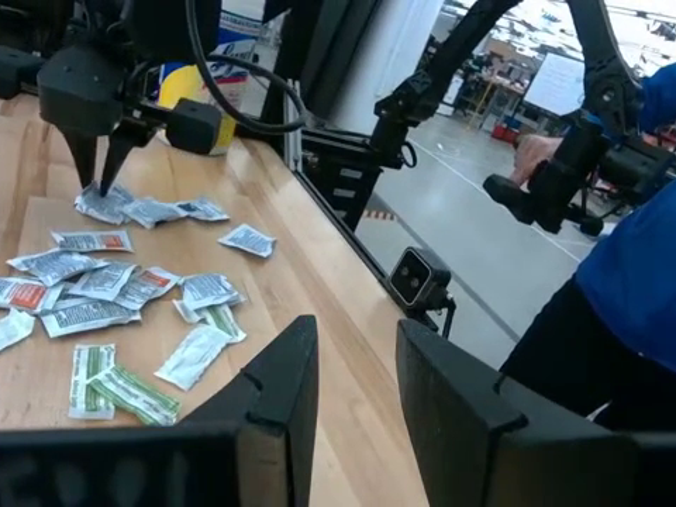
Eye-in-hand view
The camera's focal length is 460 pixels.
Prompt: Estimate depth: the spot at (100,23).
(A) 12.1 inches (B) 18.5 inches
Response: A

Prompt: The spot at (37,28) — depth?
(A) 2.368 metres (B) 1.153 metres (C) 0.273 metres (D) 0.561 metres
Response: D

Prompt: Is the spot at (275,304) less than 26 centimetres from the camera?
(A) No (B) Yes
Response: A

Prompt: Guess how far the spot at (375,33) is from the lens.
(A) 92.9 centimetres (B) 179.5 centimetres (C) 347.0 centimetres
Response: C

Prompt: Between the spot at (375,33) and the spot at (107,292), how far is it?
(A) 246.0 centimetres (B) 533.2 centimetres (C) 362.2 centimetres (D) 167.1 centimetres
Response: C

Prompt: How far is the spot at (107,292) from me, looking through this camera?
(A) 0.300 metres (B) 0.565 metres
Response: A

